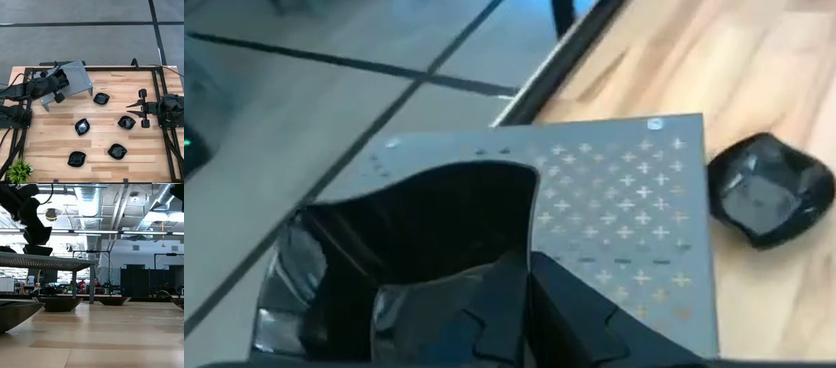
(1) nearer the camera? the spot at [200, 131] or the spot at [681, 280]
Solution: For the spot at [200, 131] versus the spot at [681, 280], closer to the camera is the spot at [681, 280].
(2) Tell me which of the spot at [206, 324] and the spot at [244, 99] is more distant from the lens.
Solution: Ranking the spot at [206, 324] and the spot at [244, 99] by depth, the farther comes out as the spot at [244, 99].
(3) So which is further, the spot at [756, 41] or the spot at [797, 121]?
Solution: Out of the spot at [756, 41] and the spot at [797, 121], the one further from the camera is the spot at [756, 41].
